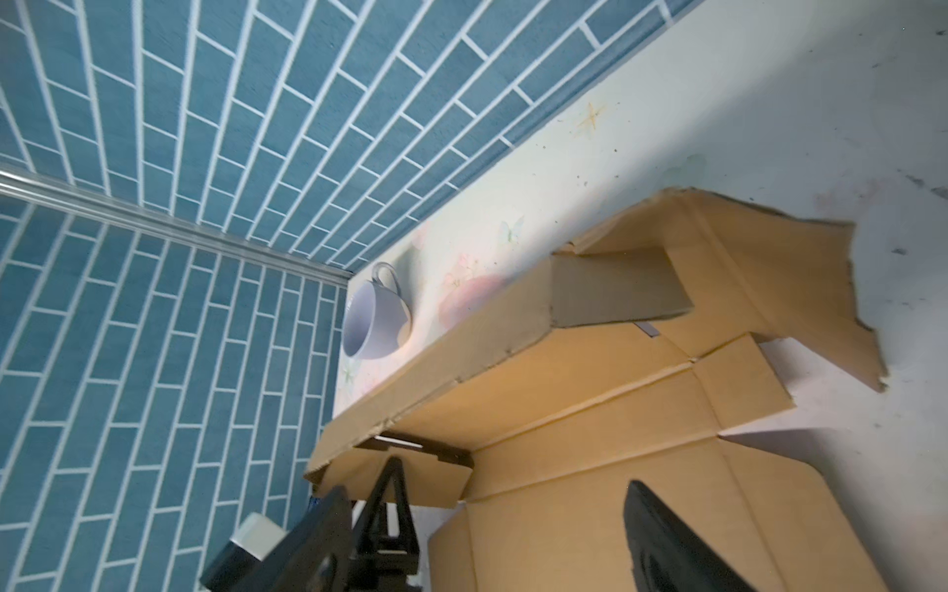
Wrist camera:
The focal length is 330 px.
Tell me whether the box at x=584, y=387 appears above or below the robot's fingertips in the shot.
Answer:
above
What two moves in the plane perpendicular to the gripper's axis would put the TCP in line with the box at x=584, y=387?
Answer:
8.5 centimeters right / 9.0 centimeters down
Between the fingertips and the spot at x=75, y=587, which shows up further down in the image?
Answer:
the spot at x=75, y=587
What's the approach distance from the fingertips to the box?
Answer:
15.6 centimeters
